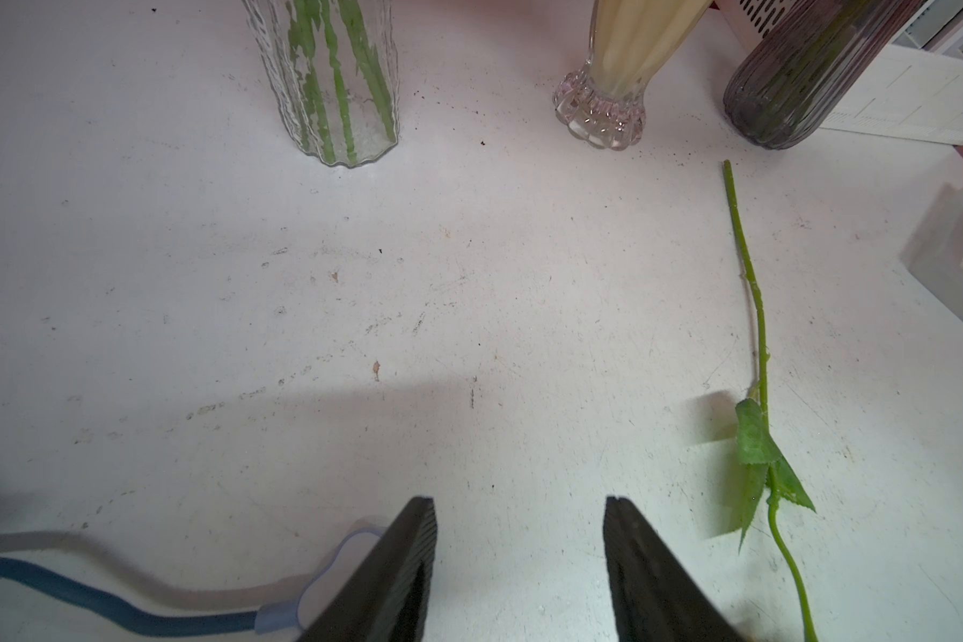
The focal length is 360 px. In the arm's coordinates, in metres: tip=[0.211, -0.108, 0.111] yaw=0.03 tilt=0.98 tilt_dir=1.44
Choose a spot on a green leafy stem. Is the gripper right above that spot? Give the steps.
Green leafy stem: at (767, 468)
Where the gripper would land: (470, 520)
Gap right in the image ≈ 0.172 m
Gap up in the image ≈ 0.024 m
Image right, in the arm's axes = (cos(yaw), sin(yaw)) = (cos(0.03), sin(0.03)) = (1.000, 0.030)
Image up, in the arm's axes = (-sin(yaw), cos(yaw)) = (-0.030, 1.000)
Move = gap right * image right + gap up * image up = 0.172 * (1.000, 0.030) + 0.024 * (-0.030, 1.000) = (0.171, 0.029) m
Target = tip + move = (0.211, -0.108) + (0.171, 0.029) = (0.382, -0.079) m
Distance to move = sqrt(0.171^2 + 0.029^2) = 0.173 m
Lined up (within 0.02 m)? 0.173 >= 0.02, so no
